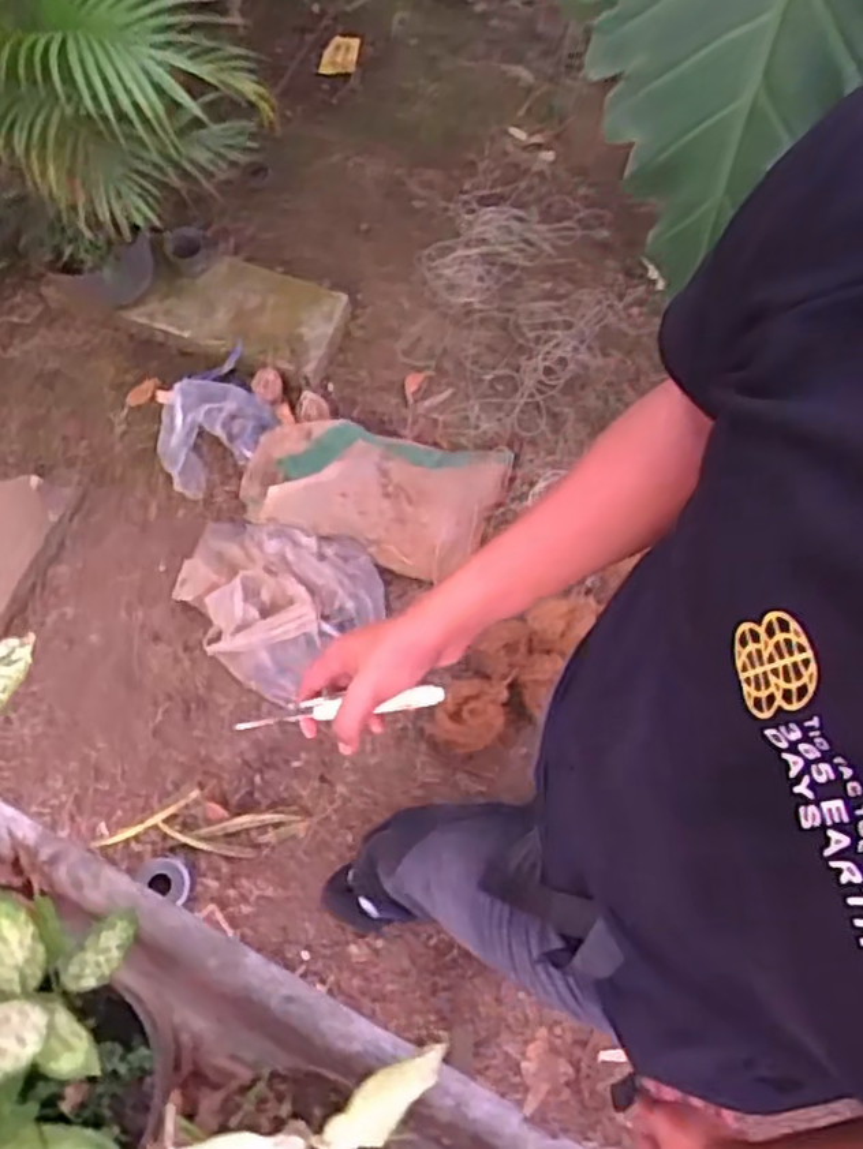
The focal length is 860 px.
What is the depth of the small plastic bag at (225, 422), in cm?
172.6
